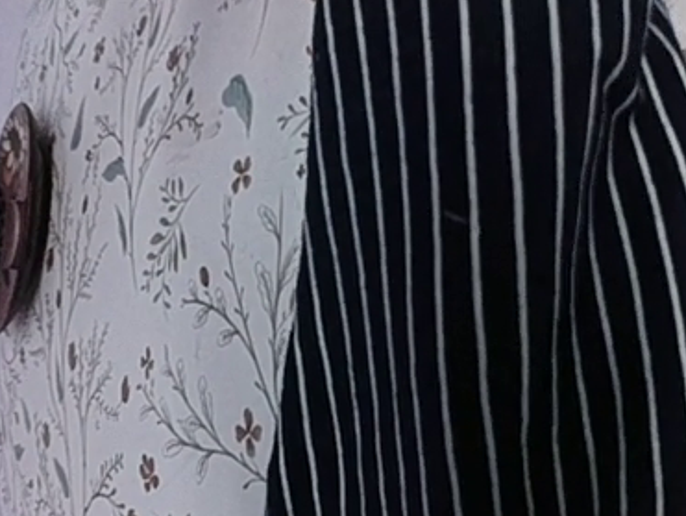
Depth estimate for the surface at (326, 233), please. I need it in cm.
Maybe 17.0 centimeters.
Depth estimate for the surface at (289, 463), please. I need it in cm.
Maybe 17.5 centimeters.
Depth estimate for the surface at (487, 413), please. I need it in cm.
Maybe 12.5 centimeters.
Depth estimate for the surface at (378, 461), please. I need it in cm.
Maybe 14.9 centimeters.
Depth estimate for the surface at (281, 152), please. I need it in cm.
Maybe 19.1 centimeters.
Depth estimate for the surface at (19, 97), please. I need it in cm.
Maybe 48.4 centimeters.
